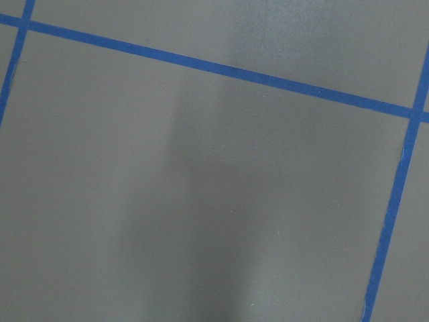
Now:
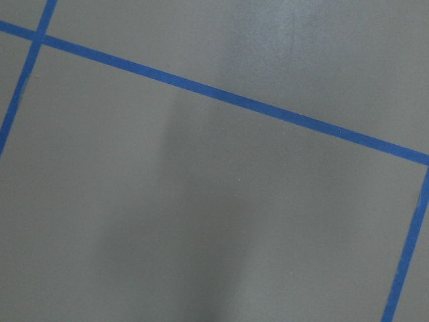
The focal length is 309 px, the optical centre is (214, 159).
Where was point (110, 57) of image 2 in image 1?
[92, 37]
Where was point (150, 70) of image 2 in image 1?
[131, 46]
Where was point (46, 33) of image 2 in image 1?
[31, 19]
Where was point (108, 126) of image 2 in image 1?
[95, 103]
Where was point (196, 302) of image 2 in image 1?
[190, 266]
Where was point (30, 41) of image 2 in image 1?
[16, 28]
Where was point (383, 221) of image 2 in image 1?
[368, 176]
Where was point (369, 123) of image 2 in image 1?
[348, 80]
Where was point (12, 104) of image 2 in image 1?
[4, 90]
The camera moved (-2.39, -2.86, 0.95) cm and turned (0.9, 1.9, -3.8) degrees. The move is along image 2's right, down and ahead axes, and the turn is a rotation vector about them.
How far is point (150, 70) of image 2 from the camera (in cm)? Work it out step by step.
In image 1: (131, 46)
Lens distortion: small
With the camera's turn undone = (131, 46) rotated by (-0.9, -1.9, 3.8) degrees = (128, 45)
Disparity in y = 45 - 70 = -25 px
Pixels from centre = 45 - 159 = -114 px
Depth = (focal length × move down - pixels from centre × move ahead) / disparity = (309 × (-2.86) - (-114) × 0.95) / (-25) = (-883.74 - (-108.3)) / (-25) = -775.44 / (-25) = 31.0 cm
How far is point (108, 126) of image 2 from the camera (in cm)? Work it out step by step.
In image 1: (95, 103)
Lens distortion: small
With the camera's turn undone = (95, 103) rotated by (-0.9, -1.9, 3.8) degrees = (87, 99)
Disparity in y = 99 - 126 = -27 px
Pixels from centre = 99 - 159 = -60 px
Depth = (focal length × move down - pixels from centre × move ahead) / disparity = (309 × (-2.86) - (-60) × 0.95) / (-27) = (-883.74 - (-57)) / (-27) = -826.74 / (-27) = 30.6 cm
